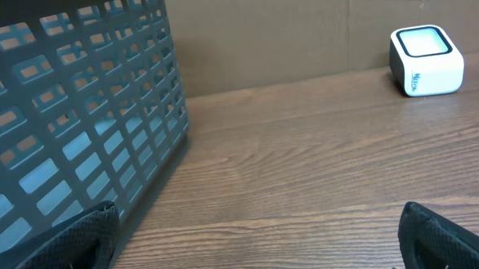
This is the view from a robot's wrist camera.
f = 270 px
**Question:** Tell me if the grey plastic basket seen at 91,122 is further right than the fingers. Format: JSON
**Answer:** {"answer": false}

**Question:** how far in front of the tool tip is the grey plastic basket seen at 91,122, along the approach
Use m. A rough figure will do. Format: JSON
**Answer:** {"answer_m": 0.14}

